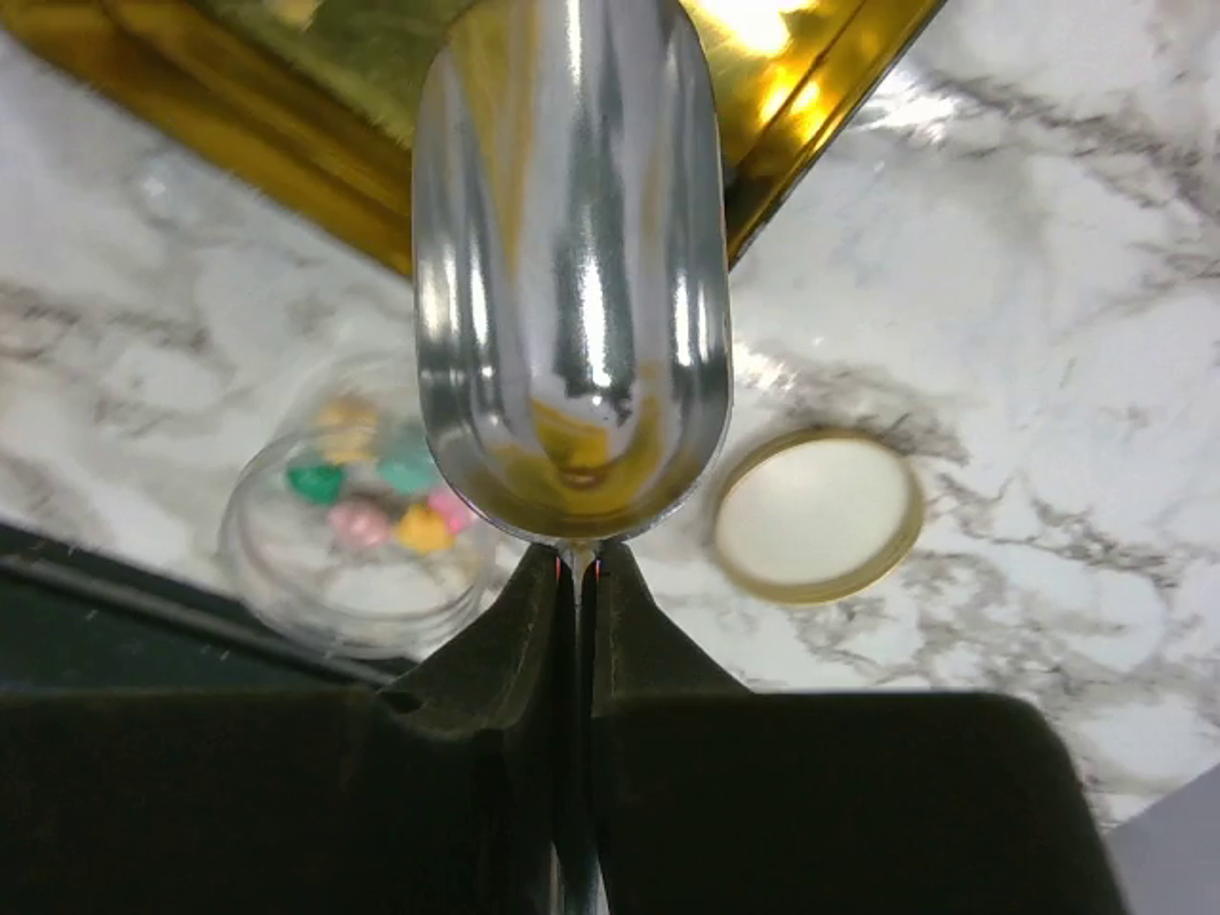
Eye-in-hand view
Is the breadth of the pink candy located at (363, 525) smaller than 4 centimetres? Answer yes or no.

Yes.

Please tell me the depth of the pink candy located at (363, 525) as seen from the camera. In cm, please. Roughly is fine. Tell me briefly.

30 centimetres, roughly.

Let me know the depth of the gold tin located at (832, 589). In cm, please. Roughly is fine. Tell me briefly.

Roughly 33 centimetres from the viewpoint.

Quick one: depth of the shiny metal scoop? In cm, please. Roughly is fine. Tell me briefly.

Around 13 centimetres.

